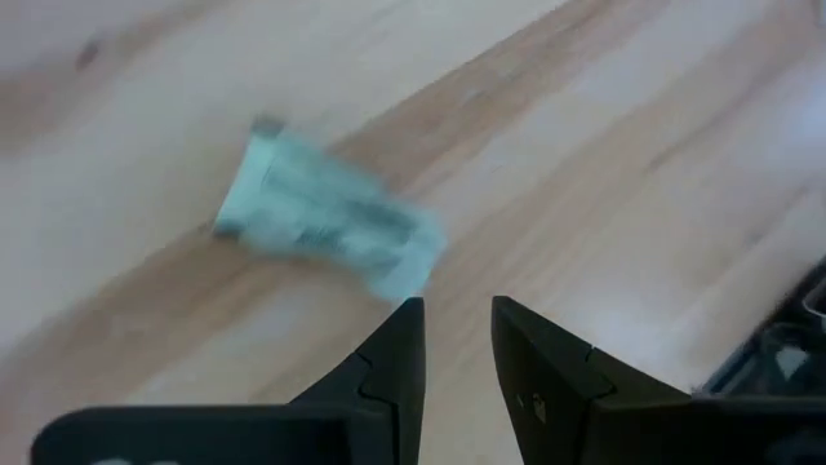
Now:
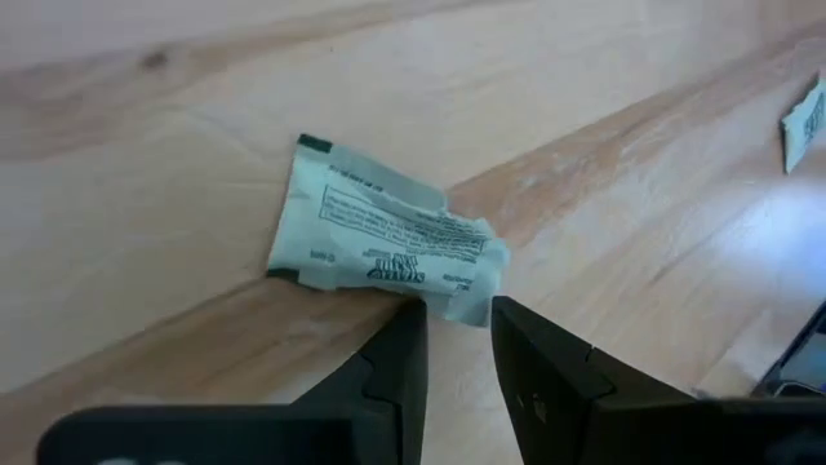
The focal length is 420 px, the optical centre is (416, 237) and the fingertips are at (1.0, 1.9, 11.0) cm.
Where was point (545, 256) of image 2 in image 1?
[502, 162]
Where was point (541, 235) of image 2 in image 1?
[495, 142]
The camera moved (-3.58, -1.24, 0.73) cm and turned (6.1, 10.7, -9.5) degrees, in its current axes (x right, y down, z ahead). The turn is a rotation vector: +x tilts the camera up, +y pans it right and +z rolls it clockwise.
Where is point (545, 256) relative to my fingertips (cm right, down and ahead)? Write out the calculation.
Match in image 1: (502, 162)
Lens distortion: small
With the camera's turn undone = (502, 162) rotated by (-6.1, -10.7, 9.5) degrees = (429, 217)
Parallax in x = 429 - 545 = -116 px
Pixels from centre = 429 - 416 = 13 px
Depth = (focal length * move right - pixels from centre * move ahead) / parallax = (420 * (-3.58) - 13 * 0.73) / (-116) = (-1503.6 - 9.49) / (-116) = -1513.09 / (-116) = 13.0 cm
Right of the camera = (x - centre x) * depth / focal length = (545 - 416) * 13.0 / 420 = 4.0 cm
Down from the camera = (y - centre y) * depth / focal length = (256 - 237) * 13.0 / 420 = 0.6 cm
From the fingertips = (right, down, depth) - fingertips = (4.0, 0.6, 13.0) - (1.0, 1.9, 11.0) = (3.0, -1.3, 2.0) cm
Between the fingers? no
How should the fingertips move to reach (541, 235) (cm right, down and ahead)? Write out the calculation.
Match in image 1: (495, 142)
Lens distortion: small
With the camera's turn undone = (495, 142) rotated by (-6.1, -10.7, 9.5) degrees = (426, 197)
Parallax in x = 426 - 541 = -115 px
Pixels from centre = 426 - 416 = 10 px
Depth = (focal length * move right - pixels from centre * move ahead) / parallax = (420 * (-3.58) - 10 * 0.73) / (-115) = (-1503.6 - 7.3) / (-115) = -1510.9 / (-115) = 13.1 cm
Right of the camera = (x - centre x) * depth / focal length = (541 - 416) * 13.1 / 420 = 3.9 cm
Down from the camera = (y - centre y) * depth / focal length = (235 - 237) * 13.1 / 420 = -0.1 cm
From the fingertips = (right, down, depth) - fingertips = (3.9, -0.1, 13.1) - (1.0, 1.9, 11.0) = (2.9, -2.0, 2.1) cm
Between the fingers? no
